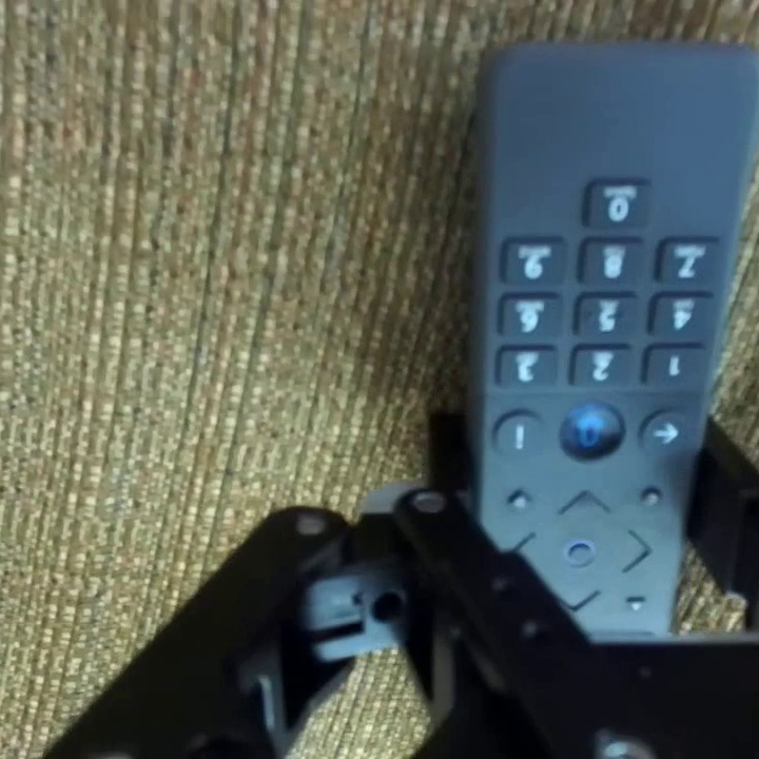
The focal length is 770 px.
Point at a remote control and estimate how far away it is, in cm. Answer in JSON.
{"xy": [616, 122], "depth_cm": 11.8}
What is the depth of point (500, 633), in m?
0.088
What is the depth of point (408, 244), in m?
0.143
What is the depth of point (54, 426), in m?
0.152
